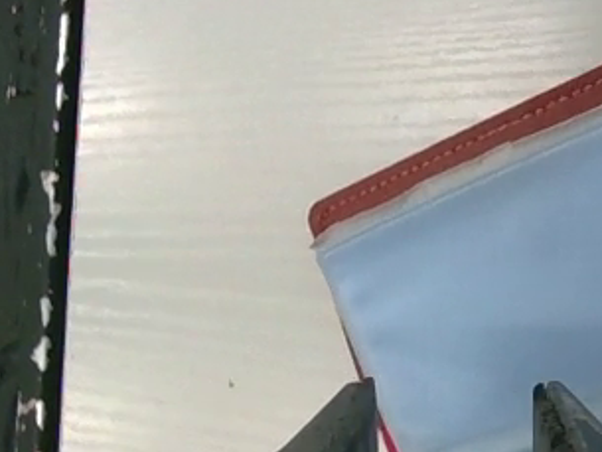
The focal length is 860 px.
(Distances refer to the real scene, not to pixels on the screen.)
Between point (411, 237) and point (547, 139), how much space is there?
0.126 ft

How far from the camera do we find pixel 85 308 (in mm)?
255

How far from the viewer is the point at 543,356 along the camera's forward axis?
0.179m

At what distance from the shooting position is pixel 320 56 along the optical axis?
22.8 cm

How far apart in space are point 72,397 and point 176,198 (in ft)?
0.213

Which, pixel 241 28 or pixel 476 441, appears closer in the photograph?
pixel 476 441

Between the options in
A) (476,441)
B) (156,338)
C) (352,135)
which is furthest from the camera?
(156,338)

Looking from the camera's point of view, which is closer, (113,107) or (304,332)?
(304,332)

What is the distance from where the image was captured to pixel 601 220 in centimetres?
17.8

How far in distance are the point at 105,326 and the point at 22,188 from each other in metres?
0.050

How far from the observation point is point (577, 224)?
18.0 centimetres

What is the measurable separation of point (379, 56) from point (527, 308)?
77 mm

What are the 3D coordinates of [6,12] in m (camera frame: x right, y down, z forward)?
(-0.084, -0.062, 0.279)

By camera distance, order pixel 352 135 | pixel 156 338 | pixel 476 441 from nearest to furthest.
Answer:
pixel 476 441, pixel 352 135, pixel 156 338

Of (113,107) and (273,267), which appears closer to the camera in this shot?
(273,267)

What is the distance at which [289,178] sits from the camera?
0.228 meters

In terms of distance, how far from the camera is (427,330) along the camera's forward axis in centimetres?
19.5

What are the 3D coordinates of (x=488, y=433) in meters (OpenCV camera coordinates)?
(0.042, 0.047, 0.186)

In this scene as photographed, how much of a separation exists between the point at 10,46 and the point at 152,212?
7.2 centimetres

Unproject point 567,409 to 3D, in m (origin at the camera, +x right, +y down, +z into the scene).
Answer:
(0.039, 0.027, 0.120)

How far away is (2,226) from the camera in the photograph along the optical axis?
10.67 inches

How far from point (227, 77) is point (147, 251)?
52mm

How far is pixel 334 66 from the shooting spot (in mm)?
225
